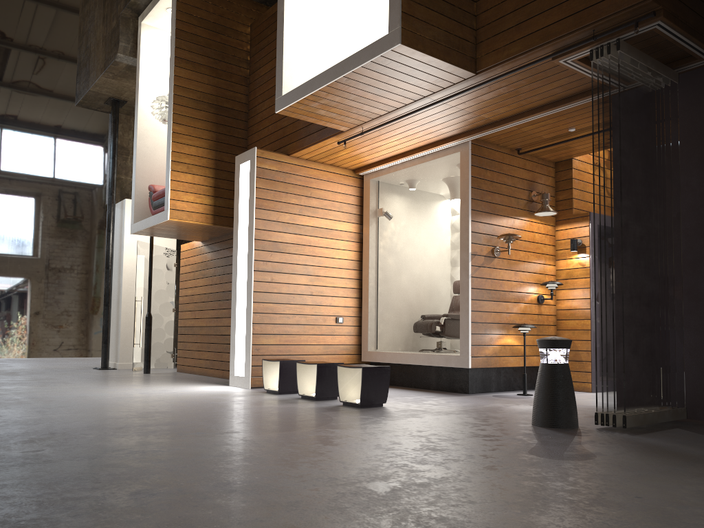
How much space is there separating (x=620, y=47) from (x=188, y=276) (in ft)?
25.8

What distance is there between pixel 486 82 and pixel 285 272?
363 centimetres

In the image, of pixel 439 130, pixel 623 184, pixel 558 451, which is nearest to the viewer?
pixel 558 451

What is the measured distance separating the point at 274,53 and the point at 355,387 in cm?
507

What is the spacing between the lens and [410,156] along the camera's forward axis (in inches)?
309

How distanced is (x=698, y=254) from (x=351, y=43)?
14.2ft

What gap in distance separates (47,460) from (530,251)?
6.25 metres

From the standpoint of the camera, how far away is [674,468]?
3.23 metres

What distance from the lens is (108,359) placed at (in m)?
11.3

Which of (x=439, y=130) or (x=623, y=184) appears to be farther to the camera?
(x=439, y=130)

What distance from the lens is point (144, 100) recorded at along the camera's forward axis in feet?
31.6

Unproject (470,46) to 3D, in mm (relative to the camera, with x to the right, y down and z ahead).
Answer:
(1074, -2246, 5515)

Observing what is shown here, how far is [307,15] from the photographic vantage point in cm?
669

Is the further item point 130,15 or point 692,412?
point 130,15

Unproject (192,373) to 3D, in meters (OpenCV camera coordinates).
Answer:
(-2.69, 1.33, 10.24)

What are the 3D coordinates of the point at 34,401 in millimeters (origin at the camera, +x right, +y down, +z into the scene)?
(-3080, 1042, 5911)

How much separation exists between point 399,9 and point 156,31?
20.6 feet

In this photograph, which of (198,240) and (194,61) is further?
(198,240)

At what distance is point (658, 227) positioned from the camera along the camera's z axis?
4936 mm

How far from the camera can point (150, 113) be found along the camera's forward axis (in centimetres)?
969

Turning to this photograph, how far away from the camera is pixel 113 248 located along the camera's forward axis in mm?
11441

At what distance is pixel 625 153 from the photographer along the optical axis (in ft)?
15.3

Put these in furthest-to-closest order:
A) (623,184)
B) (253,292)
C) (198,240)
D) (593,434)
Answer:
1. (198,240)
2. (253,292)
3. (623,184)
4. (593,434)
